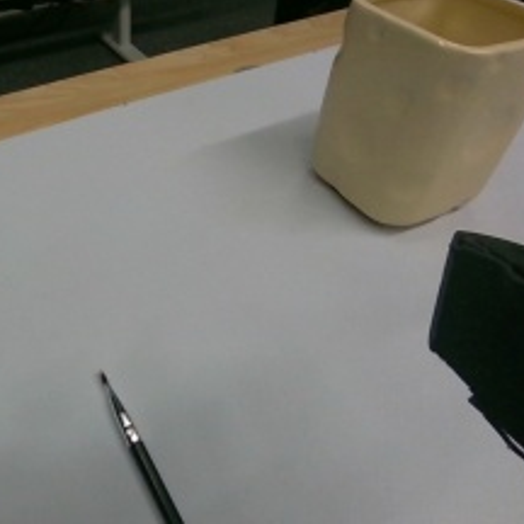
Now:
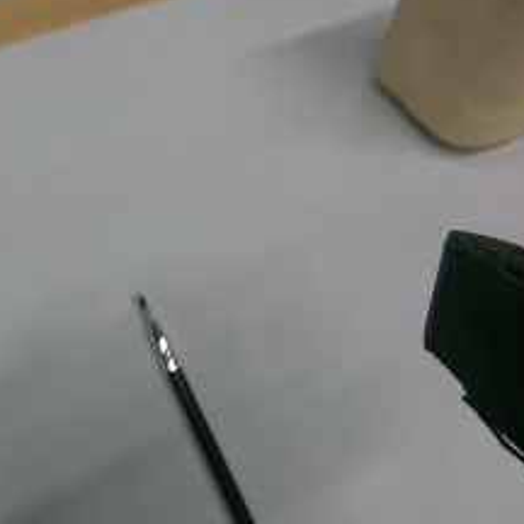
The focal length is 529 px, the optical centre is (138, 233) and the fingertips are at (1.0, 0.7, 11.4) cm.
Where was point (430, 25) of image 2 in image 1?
[350, 123]
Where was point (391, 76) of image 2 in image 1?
[324, 167]
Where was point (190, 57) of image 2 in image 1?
[144, 154]
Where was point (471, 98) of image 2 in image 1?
[394, 183]
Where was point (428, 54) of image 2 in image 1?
[352, 146]
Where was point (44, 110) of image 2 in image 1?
[9, 203]
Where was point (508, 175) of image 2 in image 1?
[437, 249]
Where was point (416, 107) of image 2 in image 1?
[348, 193]
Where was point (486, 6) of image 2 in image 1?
[392, 104]
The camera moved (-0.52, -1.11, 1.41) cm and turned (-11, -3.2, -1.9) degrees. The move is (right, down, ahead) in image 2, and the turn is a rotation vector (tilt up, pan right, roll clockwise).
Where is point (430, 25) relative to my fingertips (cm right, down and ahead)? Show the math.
Match in image 1: (350, 123)
Lens distortion: small, but the parallax is too slight for a reliable depth
Estimated depth ≈ 25.2 cm
Right of the camera ≈ 14.1 cm
Down from the camera ≈ -10.0 cm
Offset = (right, down, depth) - fingertips = (14.1, -10.0, 25.2) - (1.0, 0.7, 11.4) = (13.1, -10.7, 13.8) cm
Would closing now pinch that exact spot? no
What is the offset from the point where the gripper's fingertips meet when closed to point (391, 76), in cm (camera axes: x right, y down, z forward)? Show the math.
Match in image 1: (324, 167)
Lens distortion: small, but the parallax is too slight for a reliable depth
Estimated depth ≈ 28.7 cm
Right of the camera ≈ 13.9 cm
Down from the camera ≈ -8.6 cm
Offset = (right, down, depth) - fingertips = (13.9, -8.6, 28.7) - (1.0, 0.7, 11.4) = (12.9, -9.3, 17.3) cm
Would closing now pinch that exact spot? no
